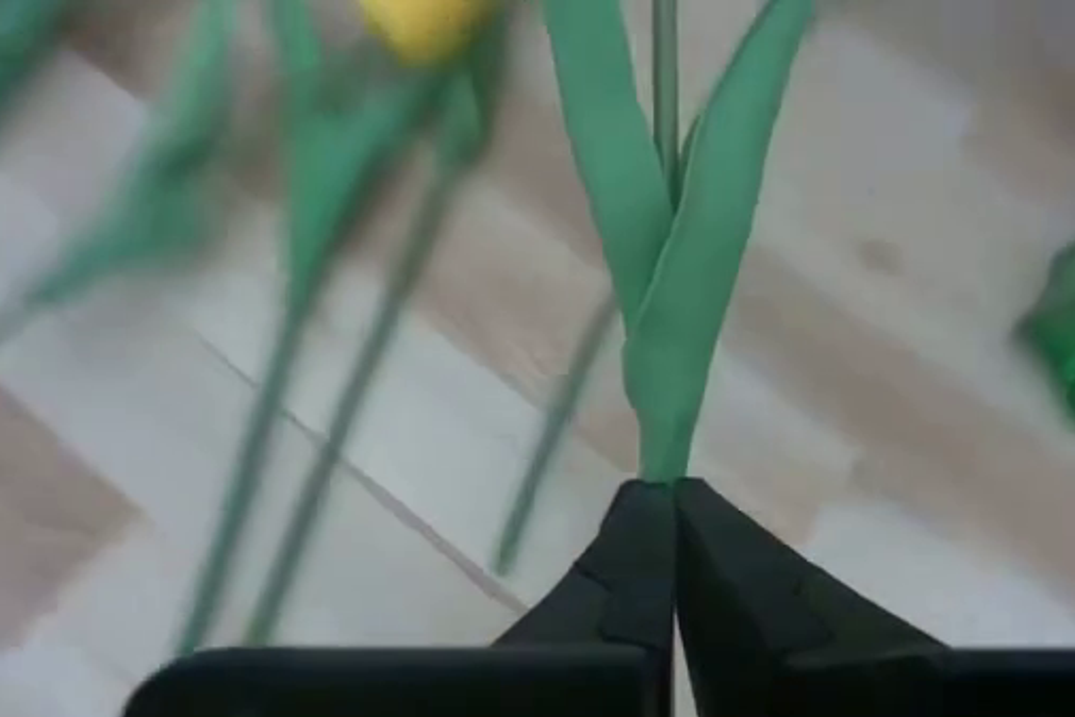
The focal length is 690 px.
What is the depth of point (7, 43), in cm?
21.5
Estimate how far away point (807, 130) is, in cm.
22.6
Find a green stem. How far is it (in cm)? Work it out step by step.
Position in the image: (543, 467)
Edge pixels: (496, 571), (607, 301)
Apparent size = √((607 - 496)² + (571 - 301)²) = 292 px
True size ≈ 8.3 cm
Distance = focal length × true size / apparent size = 690 × 8.3 / 292 = 19.6 cm
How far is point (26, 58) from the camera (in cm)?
21.9
